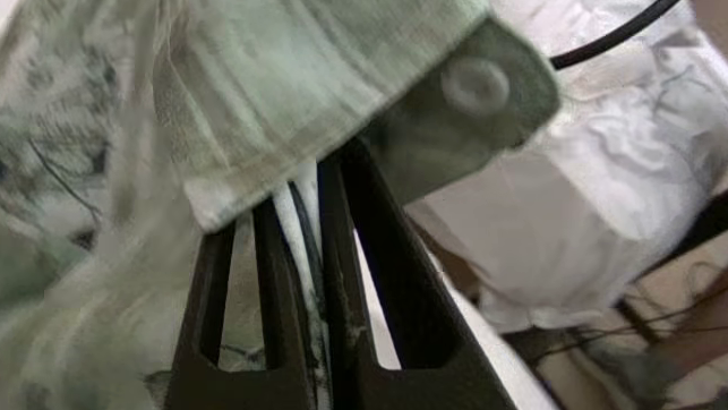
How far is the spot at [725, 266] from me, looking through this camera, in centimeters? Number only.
186.6

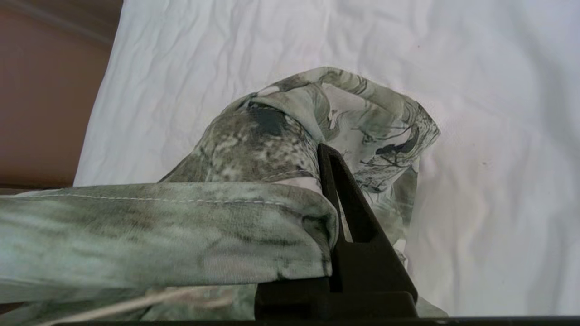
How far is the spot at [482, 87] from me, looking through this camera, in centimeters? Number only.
25.9

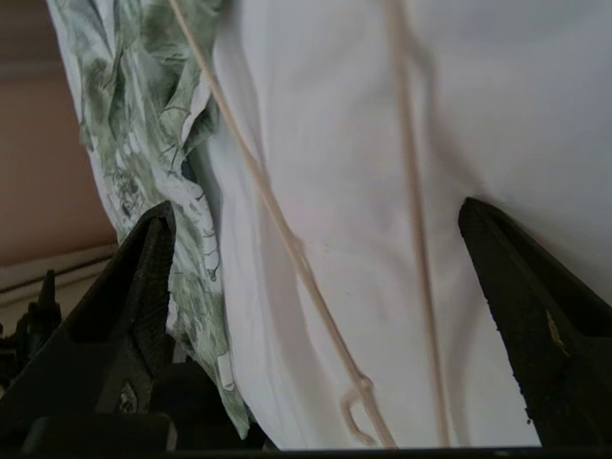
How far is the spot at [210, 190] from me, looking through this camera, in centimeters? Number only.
28.5

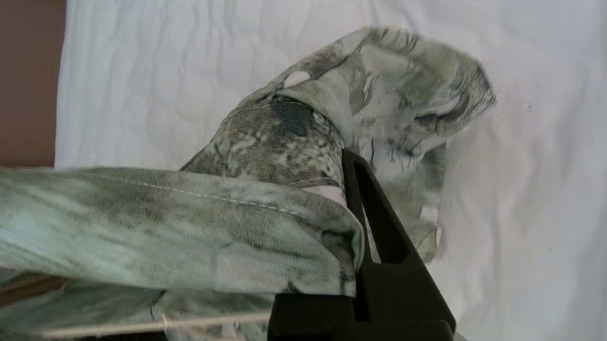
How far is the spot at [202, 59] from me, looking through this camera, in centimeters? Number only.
45.3

